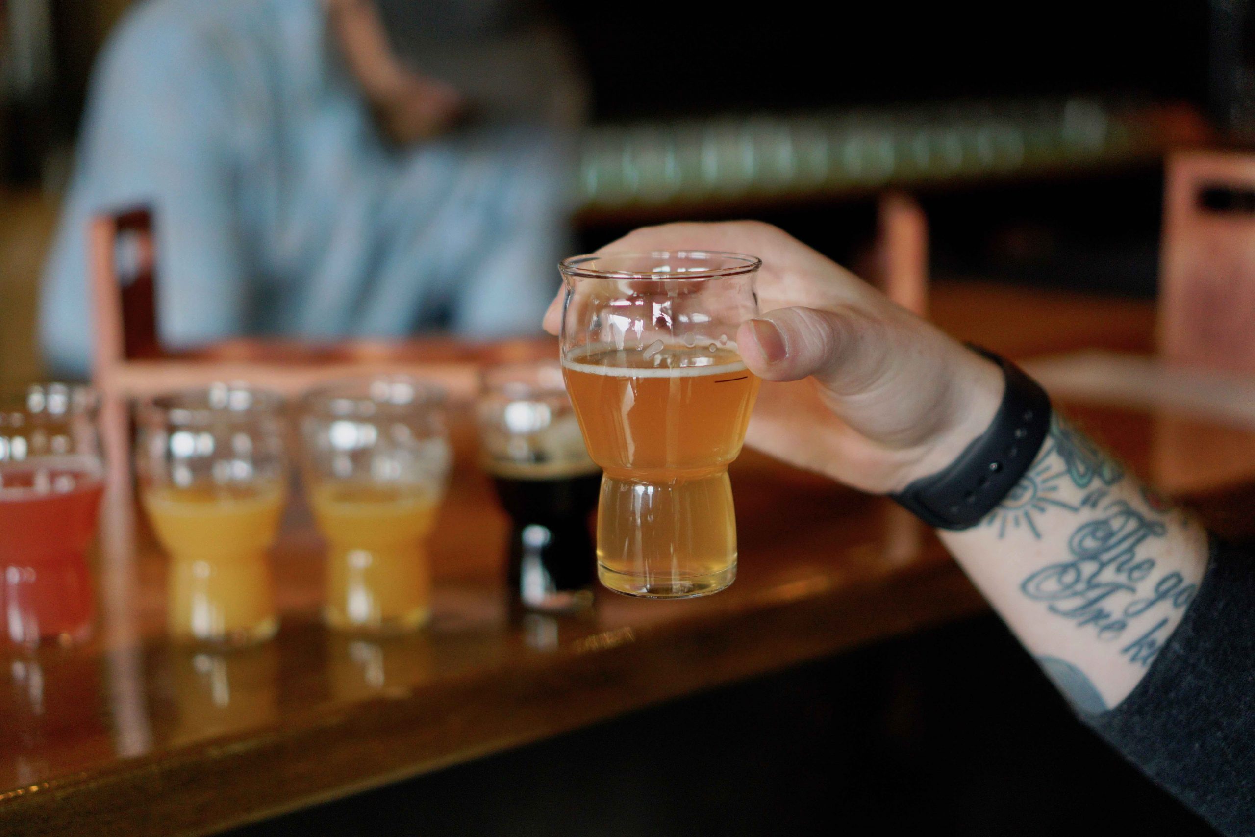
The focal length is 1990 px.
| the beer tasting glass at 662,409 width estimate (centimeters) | 5.3 |
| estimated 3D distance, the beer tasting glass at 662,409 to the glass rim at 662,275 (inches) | 1.6 |
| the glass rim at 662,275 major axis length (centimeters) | 6.2 |
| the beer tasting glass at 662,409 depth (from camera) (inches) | 23.1 |
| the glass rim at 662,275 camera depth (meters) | 0.585 |
